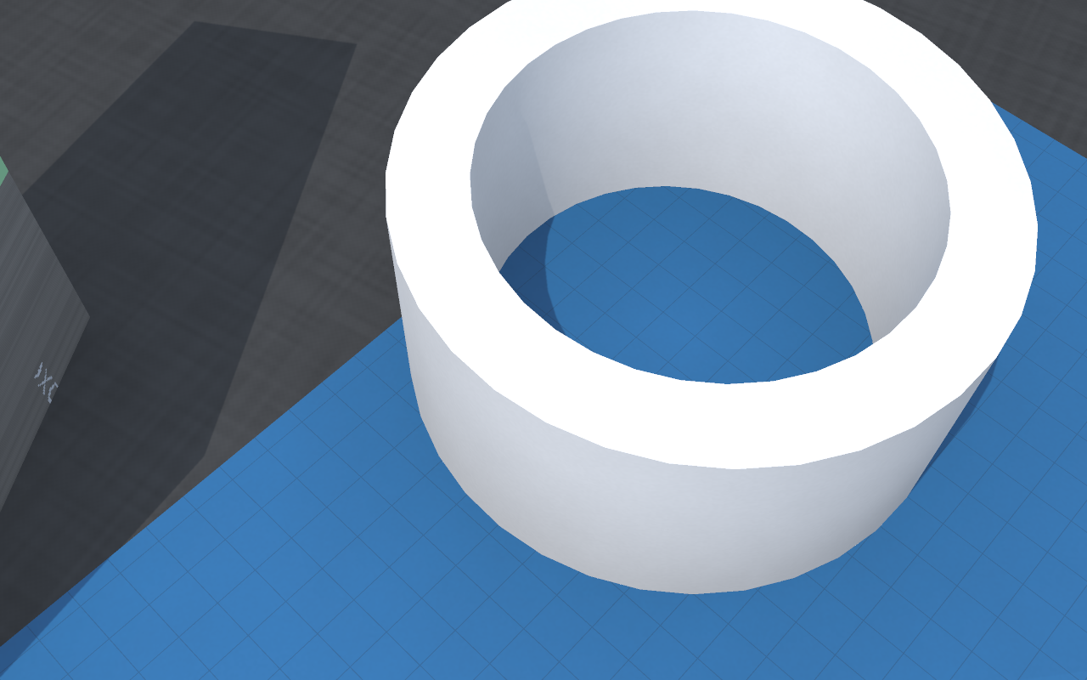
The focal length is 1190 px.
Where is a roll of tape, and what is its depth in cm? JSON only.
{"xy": [760, 134], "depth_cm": 23.1}
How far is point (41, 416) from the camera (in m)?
0.217
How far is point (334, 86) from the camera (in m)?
0.265
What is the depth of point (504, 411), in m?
0.172
